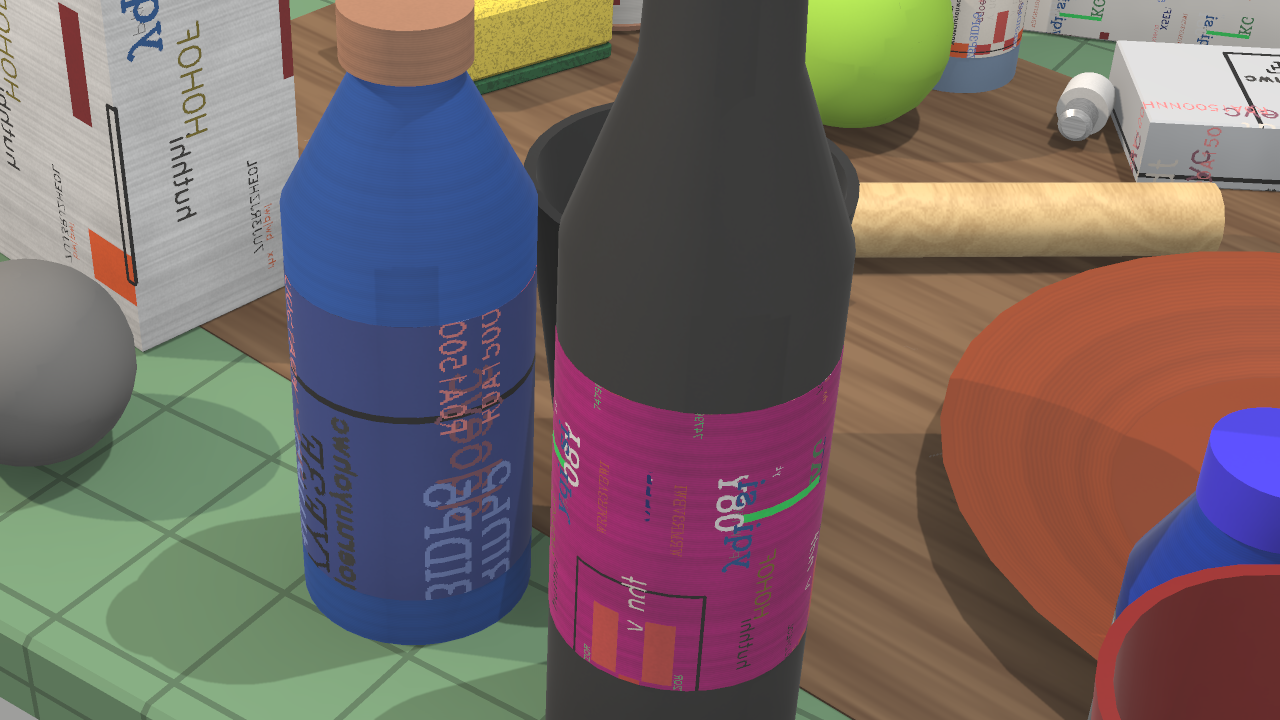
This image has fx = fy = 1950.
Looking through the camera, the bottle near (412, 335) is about 17 inches away.
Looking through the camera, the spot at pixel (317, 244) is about 17 inches away.
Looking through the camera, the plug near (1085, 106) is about 28 inches away.
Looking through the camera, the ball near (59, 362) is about 20 inches away.
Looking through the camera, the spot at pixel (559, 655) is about 17 inches away.
